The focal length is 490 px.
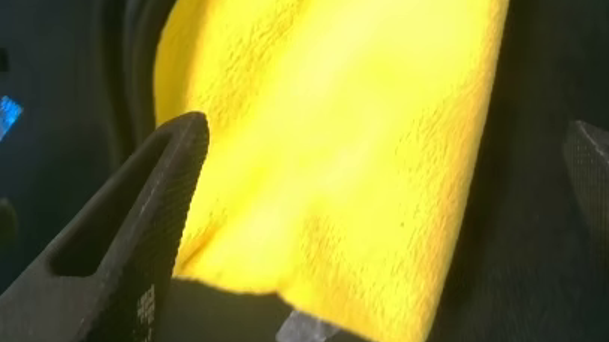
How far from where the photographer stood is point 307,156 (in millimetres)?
203

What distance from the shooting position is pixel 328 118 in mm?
199

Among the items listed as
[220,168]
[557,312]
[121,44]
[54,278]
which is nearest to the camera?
[54,278]

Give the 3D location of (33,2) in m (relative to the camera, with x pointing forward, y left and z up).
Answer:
(0.272, 0.147, 0.092)

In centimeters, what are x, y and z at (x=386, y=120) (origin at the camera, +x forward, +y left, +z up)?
(18.8, -3.3, 2.0)

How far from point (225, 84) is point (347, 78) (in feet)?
0.173

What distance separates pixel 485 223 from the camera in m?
0.190

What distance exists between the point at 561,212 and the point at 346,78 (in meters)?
0.100

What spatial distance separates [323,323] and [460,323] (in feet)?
0.187

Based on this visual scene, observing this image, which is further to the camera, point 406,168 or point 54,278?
point 406,168

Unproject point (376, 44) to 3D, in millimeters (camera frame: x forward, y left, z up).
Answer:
(192, -29, 51)

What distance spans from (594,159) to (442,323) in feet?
0.374

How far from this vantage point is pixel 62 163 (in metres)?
0.262

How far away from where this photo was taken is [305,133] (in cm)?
20.2

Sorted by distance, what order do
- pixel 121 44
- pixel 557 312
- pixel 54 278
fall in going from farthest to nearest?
1. pixel 121 44
2. pixel 557 312
3. pixel 54 278

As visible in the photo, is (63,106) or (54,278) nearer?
(54,278)

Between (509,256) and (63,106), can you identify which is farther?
(63,106)

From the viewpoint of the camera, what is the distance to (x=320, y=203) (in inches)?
7.89

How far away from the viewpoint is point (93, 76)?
0.843 ft

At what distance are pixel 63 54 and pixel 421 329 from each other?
22.5 cm

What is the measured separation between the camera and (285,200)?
8.13 inches

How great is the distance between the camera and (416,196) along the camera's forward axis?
186 millimetres

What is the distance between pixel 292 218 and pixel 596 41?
14.0 cm
